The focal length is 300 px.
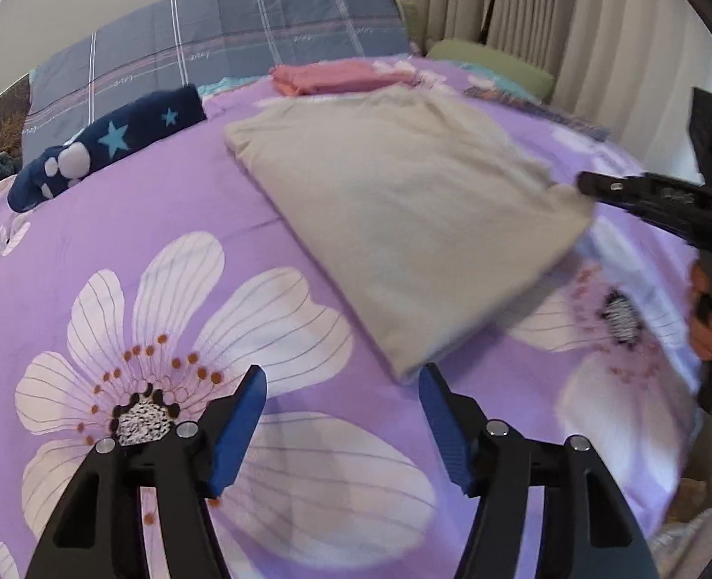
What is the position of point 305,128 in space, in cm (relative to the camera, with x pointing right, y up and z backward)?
(-4.8, 15.9, -26.5)

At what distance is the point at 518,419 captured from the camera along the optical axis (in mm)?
126

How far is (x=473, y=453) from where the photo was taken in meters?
0.07

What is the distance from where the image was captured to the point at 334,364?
14.2 cm

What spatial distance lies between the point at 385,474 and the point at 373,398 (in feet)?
0.12

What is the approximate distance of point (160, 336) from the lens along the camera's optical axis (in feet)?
0.46

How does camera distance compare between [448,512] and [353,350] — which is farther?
[353,350]

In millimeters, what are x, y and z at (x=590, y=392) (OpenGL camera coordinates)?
(139, -60, -131)

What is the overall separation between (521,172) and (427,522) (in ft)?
0.85

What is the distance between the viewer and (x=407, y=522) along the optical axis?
0.09 meters

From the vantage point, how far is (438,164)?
0.759ft

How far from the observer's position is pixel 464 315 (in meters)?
0.15

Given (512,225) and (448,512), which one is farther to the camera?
(512,225)

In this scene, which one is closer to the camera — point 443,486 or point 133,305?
point 443,486

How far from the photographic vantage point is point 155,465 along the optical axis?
0.05 metres

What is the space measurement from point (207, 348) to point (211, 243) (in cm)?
8.3

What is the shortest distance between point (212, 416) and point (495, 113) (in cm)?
47.1
